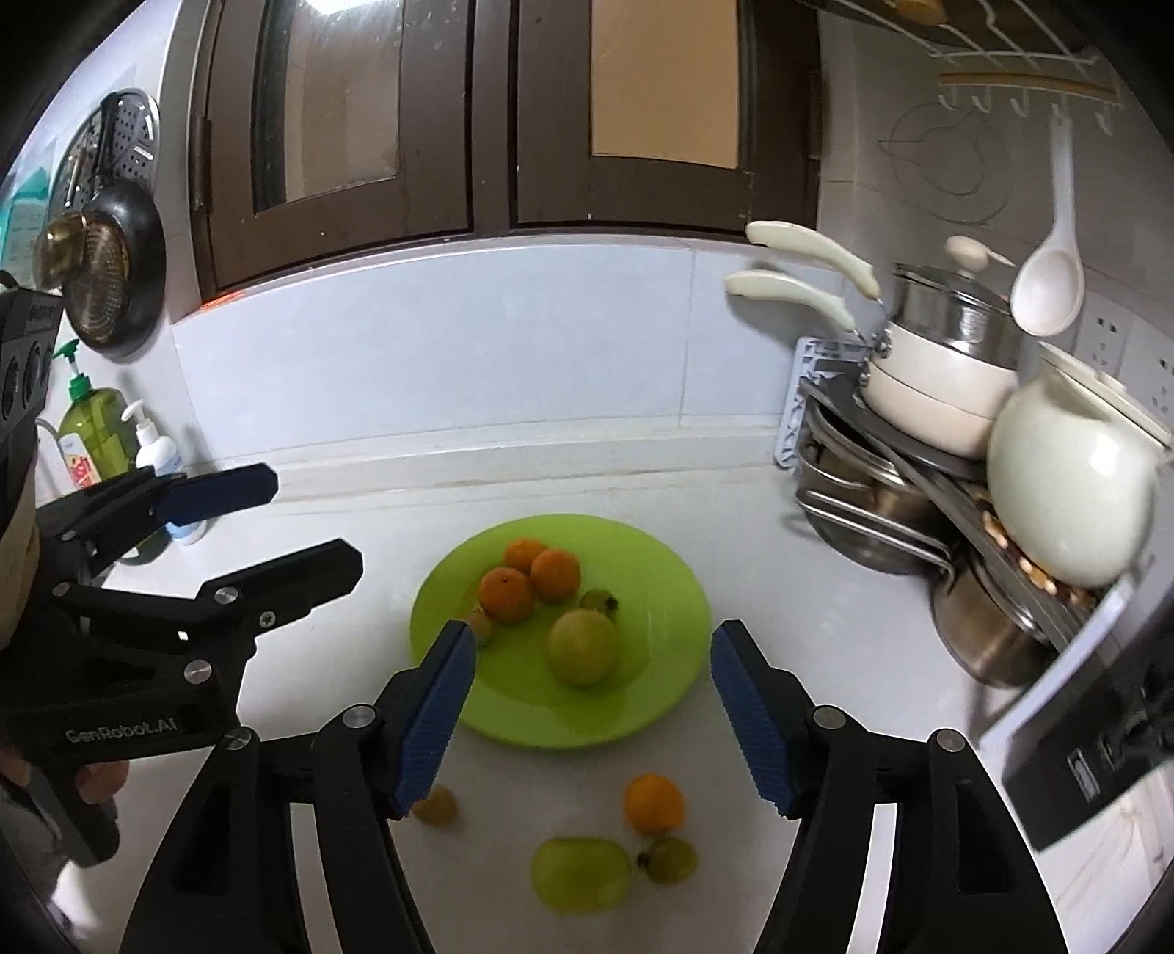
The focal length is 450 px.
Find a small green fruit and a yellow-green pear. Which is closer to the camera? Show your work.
Small green fruit: pixel (670, 859), depth ≈ 17.8 cm
Yellow-green pear: pixel (582, 646), depth ≈ 27.1 cm
Compare the depths: 17.8 < 27.1
Answer: small green fruit
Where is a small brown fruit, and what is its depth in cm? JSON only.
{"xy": [437, 806], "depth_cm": 19.9}
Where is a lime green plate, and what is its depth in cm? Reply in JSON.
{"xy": [646, 558], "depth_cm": 37.6}
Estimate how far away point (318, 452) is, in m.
0.45
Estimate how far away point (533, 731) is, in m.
0.25
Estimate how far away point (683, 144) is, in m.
0.38
